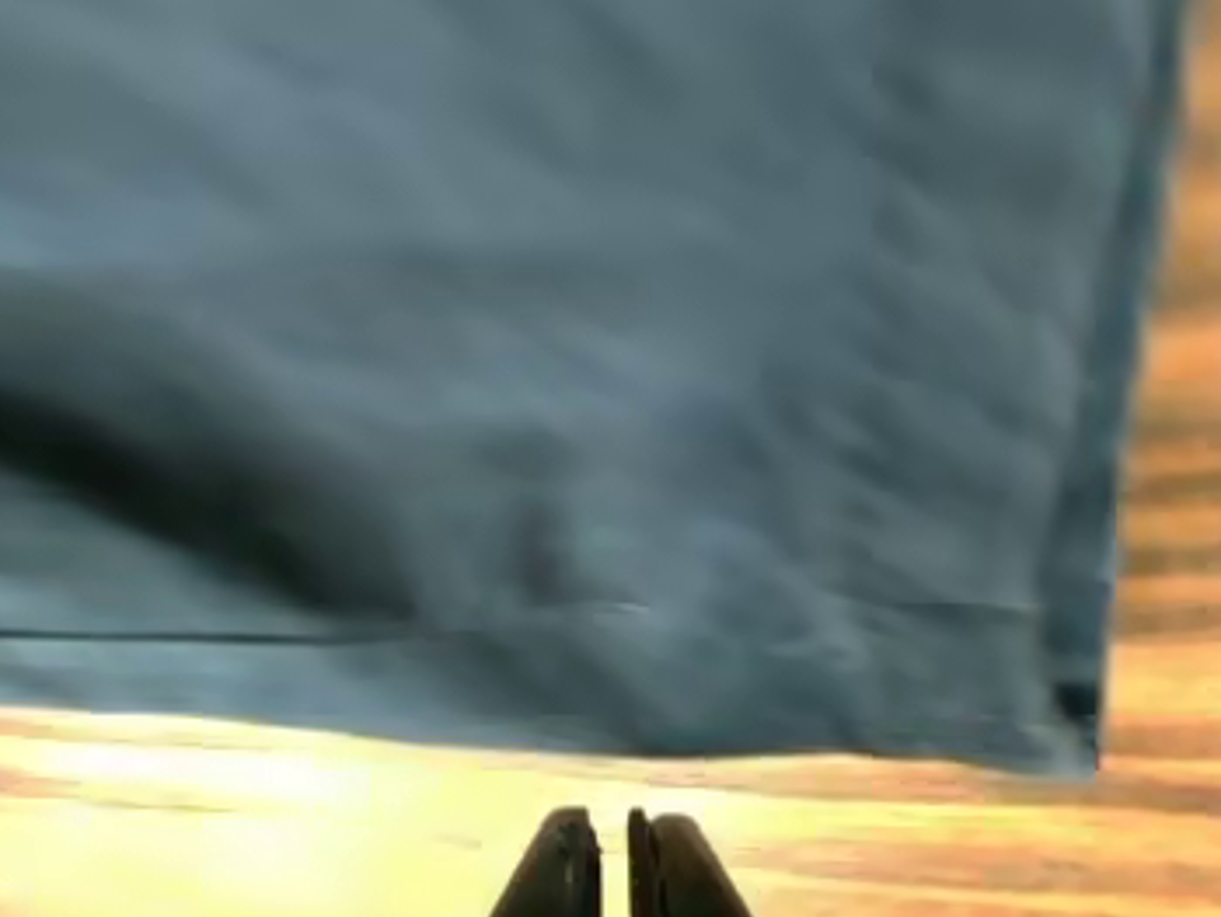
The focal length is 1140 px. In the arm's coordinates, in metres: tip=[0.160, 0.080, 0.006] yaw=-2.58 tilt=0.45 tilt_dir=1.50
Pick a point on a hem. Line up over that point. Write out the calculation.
Hem: pixel (720, 688)
Where the gripper would land: (696, 662)
Gap right in the image ≈ 0.003 m
Gap up in the image ≈ -0.003 m
Image right, in the arm's axes = (cos(yaw), sin(yaw)) = (cos(-2.58), sin(-2.58)) = (-0.846, -0.533)
Image up, in the arm's axes = (-sin(yaw), cos(yaw)) = (0.533, -0.846)
Move = gap right × image right + gap up × image up = 0.003 × (-0.846, -0.533) + (-0.003) × (0.533, -0.846) = (-0.004, 0.001) m
Target = tip + move = (0.160, 0.080) + (-0.004, 0.001) = (0.156, 0.081) m
Length of the move = √((-0.004)² + 0.001²) = 0.004 m
Lined up to begin with (within 0.02 m)? 0.004 < 0.02, so yes
